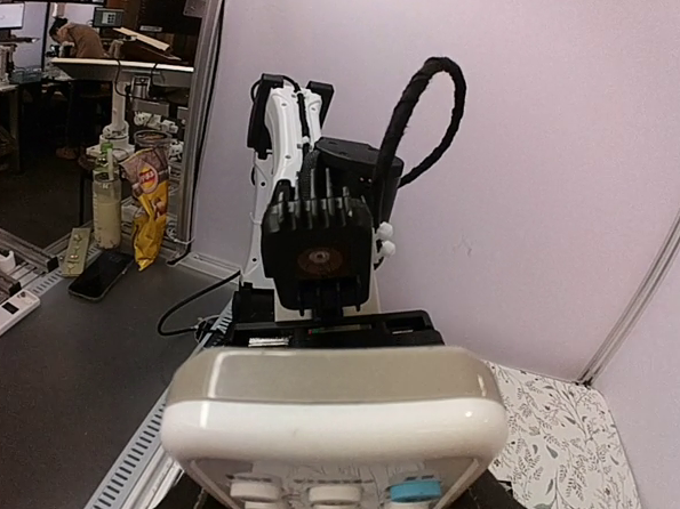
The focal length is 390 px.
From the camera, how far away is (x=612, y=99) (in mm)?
558

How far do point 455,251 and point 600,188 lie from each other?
0.33 metres

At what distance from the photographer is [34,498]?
30.3 cm

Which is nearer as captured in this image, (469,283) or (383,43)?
(383,43)

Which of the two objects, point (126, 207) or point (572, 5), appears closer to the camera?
point (572, 5)

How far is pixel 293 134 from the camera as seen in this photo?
375 millimetres

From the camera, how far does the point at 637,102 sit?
21.52 inches

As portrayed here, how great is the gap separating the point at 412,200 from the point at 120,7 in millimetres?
4258

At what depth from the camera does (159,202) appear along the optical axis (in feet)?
2.48

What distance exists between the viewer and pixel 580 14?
0.50m

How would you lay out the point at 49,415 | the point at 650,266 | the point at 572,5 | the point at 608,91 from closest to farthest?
the point at 49,415 → the point at 572,5 → the point at 608,91 → the point at 650,266

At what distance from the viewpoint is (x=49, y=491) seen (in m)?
0.32

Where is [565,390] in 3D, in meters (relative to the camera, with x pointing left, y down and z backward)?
(-0.502, 0.306, -0.735)

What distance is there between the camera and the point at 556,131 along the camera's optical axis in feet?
2.00

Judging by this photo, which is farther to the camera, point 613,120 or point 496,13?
point 613,120

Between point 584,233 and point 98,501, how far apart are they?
916mm

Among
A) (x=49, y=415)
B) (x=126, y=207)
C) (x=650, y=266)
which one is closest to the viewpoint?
(x=49, y=415)

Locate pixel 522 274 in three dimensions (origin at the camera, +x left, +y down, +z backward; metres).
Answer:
(-0.377, 0.042, -0.743)

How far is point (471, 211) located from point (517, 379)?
1.221ft

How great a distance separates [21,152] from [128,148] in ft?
8.41

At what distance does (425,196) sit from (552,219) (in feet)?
0.85

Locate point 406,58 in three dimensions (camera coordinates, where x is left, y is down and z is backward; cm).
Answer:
(-11.5, -33.6, -60.6)

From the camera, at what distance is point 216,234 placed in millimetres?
822
